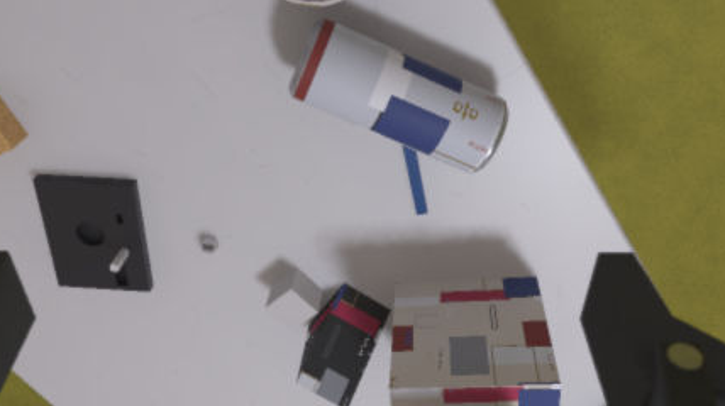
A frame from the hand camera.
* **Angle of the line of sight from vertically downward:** 30°
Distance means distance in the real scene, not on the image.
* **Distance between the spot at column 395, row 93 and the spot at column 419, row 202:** 4.4 inches
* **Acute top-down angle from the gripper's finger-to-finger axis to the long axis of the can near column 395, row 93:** 23°
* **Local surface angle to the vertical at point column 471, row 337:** 0°
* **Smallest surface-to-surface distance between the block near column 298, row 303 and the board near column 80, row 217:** 3.8 inches
